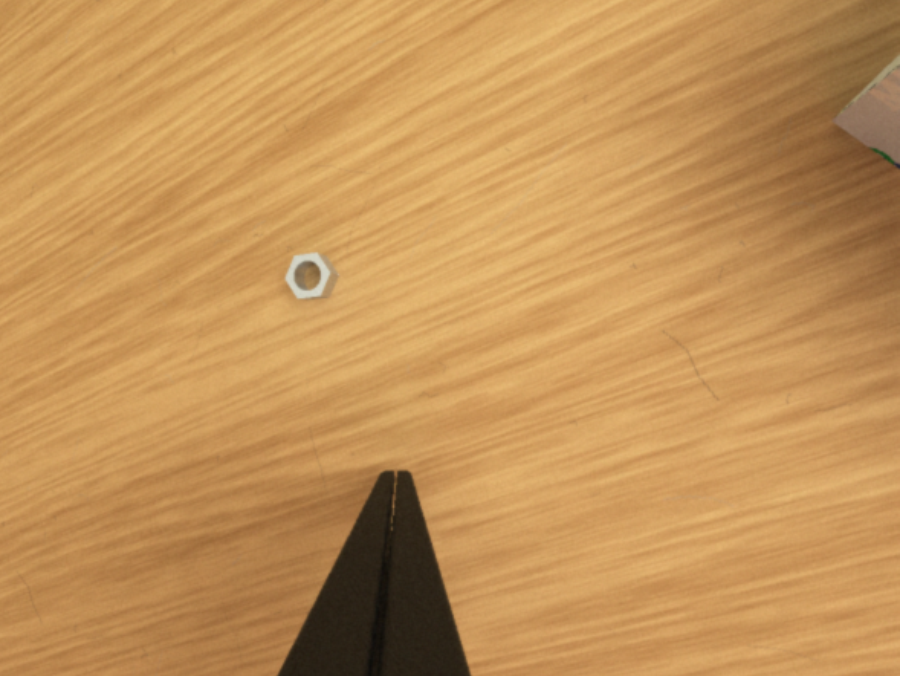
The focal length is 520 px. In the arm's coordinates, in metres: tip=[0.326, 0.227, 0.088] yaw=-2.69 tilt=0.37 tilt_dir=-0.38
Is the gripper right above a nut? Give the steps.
Nut: at (300, 274)
Spot straight below the gripper: (400, 472)
Gap right in the image: about -0.030 m
Gap up in the image: about 0.059 m
Image right, in the arm's axes = (cos(yaw), sin(yaw)) = (cos(-2.69), sin(-2.69)) = (-0.900, -0.436)
Image up, in the arm's axes = (-sin(yaw), cos(yaw)) = (0.436, -0.900)
Move = gap right * image right + gap up * image up = -0.030 * (-0.900, -0.436) + 0.059 * (0.436, -0.900) = (0.053, -0.040) m
Target = tip + move = (0.326, 0.227) + (0.053, -0.040) = (0.379, 0.187) m
Length of the move = sqrt(0.053^2 + (-0.040)^2) = 0.066 m
Lined up (within 0.02 m)? 0.066 >= 0.02, so no
